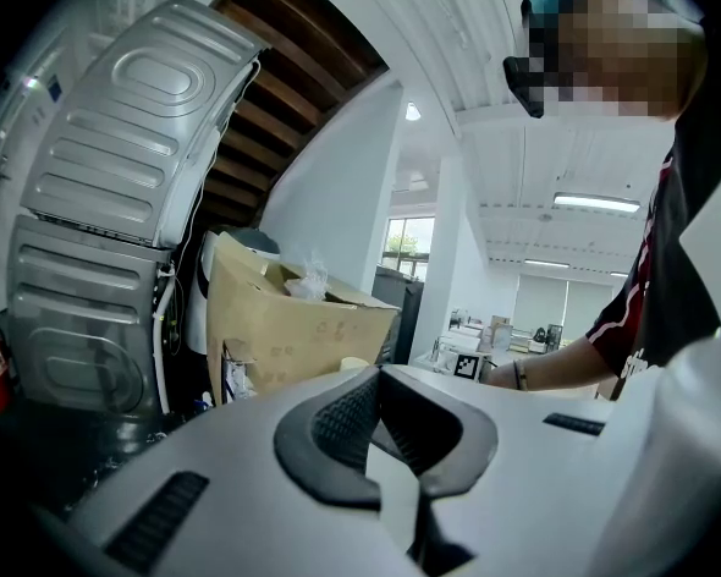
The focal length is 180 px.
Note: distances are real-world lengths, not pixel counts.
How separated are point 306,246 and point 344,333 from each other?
951 mm

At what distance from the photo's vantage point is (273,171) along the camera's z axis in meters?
1.547

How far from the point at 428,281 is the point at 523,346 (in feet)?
12.451

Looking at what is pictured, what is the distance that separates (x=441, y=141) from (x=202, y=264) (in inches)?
87.18

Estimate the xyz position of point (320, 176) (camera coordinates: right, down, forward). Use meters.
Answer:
(-0.333, -0.901, 1.337)

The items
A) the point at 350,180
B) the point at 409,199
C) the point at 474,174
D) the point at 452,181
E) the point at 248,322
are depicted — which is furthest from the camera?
the point at 409,199

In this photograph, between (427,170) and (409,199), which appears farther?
(409,199)

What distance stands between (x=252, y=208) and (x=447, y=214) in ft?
6.783

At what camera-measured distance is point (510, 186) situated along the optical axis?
189.9 centimetres

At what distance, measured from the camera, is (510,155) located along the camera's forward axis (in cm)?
141.1

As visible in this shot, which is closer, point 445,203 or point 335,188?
point 335,188

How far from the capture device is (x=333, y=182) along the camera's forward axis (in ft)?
3.977

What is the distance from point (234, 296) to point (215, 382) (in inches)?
12.92

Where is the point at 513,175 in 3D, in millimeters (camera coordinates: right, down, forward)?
(1962, -1448, 1675)

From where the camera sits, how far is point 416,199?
291.1 cm

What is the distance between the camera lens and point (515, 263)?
4078 mm

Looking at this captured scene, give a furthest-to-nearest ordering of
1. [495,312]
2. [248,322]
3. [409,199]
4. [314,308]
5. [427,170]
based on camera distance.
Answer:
[495,312]
[409,199]
[427,170]
[314,308]
[248,322]

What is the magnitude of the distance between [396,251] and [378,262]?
254.5cm

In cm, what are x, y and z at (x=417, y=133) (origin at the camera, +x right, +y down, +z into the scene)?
(60.7, -171.2, 159.8)

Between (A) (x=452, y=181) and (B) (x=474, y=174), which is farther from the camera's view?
(B) (x=474, y=174)

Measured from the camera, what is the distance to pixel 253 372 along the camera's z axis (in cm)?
37.8

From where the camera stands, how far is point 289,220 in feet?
5.112

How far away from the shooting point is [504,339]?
332.7 cm
